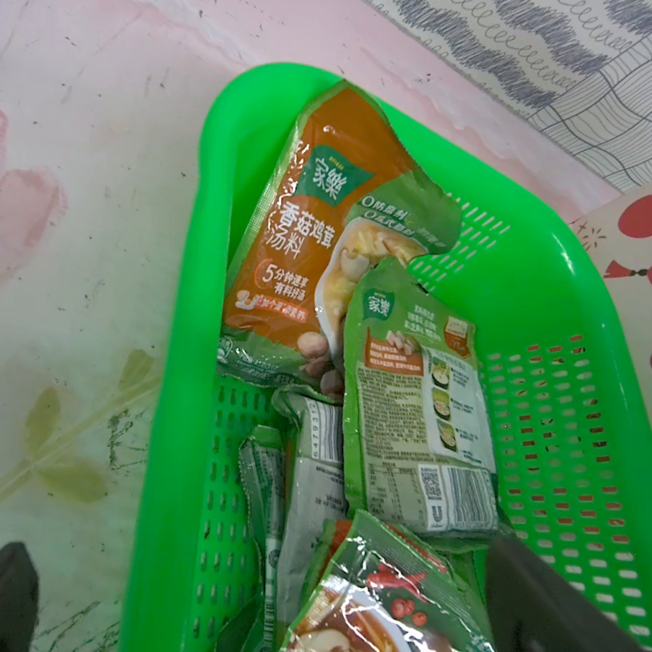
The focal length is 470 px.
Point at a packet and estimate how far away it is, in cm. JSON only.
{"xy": [351, 208], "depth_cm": 25.8}
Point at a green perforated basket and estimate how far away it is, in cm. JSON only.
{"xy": [584, 496], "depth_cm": 25.2}
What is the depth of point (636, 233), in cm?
33.2
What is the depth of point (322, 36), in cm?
39.5
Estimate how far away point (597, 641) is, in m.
0.07
